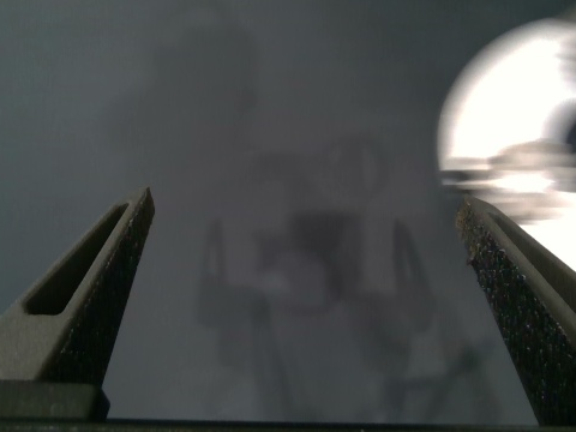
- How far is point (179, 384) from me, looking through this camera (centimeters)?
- Estimated at 22.4 cm.
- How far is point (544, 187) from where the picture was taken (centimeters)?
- Looks like 21.3 cm.
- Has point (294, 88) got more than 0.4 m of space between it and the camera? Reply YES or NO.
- NO
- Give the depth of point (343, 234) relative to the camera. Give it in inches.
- Roughly 8.7 in from the viewpoint.
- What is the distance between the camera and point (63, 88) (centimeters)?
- 22.3 cm from the camera.
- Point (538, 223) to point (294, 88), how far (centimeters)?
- That's roughly 15.1 cm.
